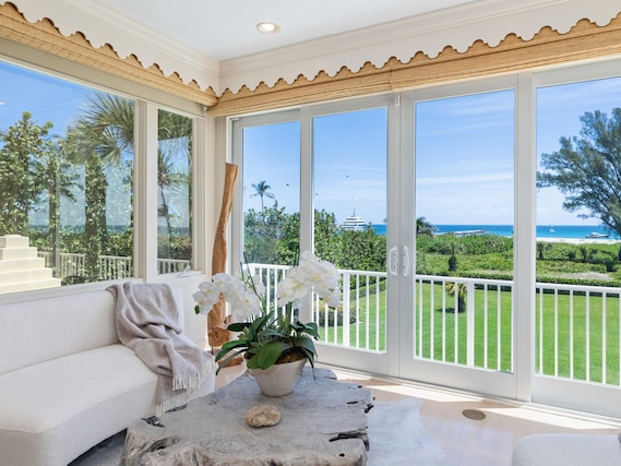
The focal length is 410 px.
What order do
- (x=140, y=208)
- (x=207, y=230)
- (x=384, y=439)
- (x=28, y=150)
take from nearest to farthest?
(x=384, y=439), (x=28, y=150), (x=140, y=208), (x=207, y=230)

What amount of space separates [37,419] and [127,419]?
1.69 ft

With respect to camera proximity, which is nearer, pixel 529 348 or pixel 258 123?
pixel 529 348

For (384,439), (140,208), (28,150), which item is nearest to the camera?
(384,439)

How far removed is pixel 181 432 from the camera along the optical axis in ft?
4.78

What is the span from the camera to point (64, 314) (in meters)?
2.55

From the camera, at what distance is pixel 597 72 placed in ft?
8.39

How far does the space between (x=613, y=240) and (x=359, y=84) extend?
2.08 m

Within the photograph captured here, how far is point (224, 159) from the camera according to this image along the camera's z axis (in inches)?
160

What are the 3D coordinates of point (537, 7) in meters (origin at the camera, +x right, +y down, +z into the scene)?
(1.45, -1.44, 2.57)

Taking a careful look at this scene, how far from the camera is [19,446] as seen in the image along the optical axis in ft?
5.70

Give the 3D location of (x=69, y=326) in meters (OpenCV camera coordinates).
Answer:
(-1.47, 0.57, 2.56)

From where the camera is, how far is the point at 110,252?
128 inches

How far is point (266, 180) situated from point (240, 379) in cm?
228

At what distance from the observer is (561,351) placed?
3.17m

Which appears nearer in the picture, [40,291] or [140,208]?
[40,291]

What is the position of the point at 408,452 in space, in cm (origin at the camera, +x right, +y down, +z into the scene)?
(52, 116, 215)

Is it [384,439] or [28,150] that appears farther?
[28,150]

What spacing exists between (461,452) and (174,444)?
5.07 feet

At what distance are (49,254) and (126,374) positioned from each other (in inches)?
44.2

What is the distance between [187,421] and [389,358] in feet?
6.63

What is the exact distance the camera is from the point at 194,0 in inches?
109

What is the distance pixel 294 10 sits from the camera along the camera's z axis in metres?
2.85
